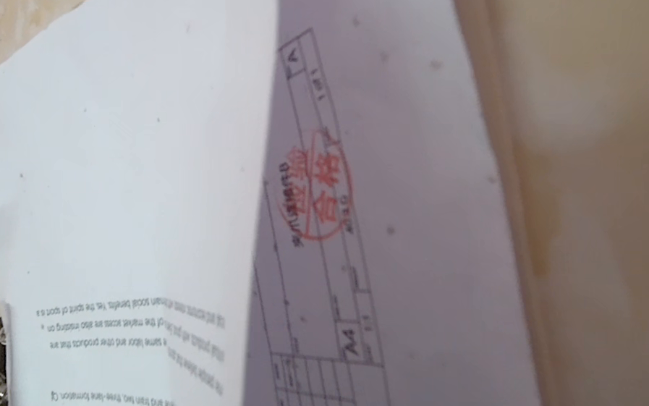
Operator: What distance is the spot at pixel (134, 369) from the camera at? Use cm.
Robot: 15.6
Operator: How much distance separates the camera from the top sheet seen at (154, 205)? Use cm.
Robot: 14.4
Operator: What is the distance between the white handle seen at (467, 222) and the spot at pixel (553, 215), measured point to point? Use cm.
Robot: Not in frame
Operator: At which pixel can you see a drawing sheet, and how far away, in cm?
Robot: (372, 294), 11.1 cm
Operator: I need to know which of the spot at pixel (41, 343) and the spot at pixel (530, 216) is farther from the camera.
Robot: spot at pixel (41, 343)
